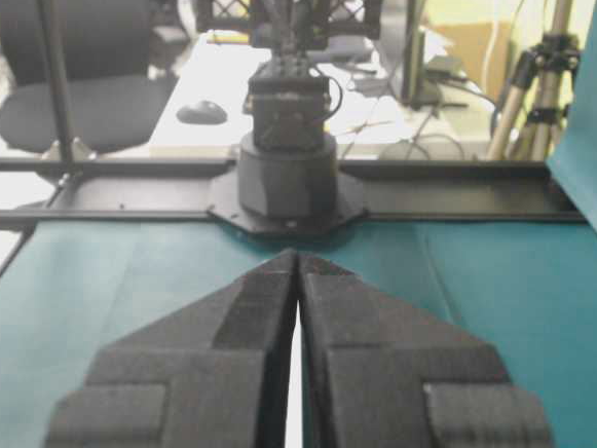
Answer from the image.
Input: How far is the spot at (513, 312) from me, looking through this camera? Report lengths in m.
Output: About 0.6 m.
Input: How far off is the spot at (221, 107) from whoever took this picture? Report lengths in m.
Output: Around 1.3 m.
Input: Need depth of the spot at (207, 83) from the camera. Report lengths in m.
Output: Around 1.4 m.
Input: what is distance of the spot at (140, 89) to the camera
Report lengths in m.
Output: The camera is 2.1 m from the spot at (140, 89).
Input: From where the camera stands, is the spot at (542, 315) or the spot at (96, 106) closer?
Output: The spot at (542, 315) is closer to the camera.
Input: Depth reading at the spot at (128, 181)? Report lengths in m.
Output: Maybe 0.9 m.
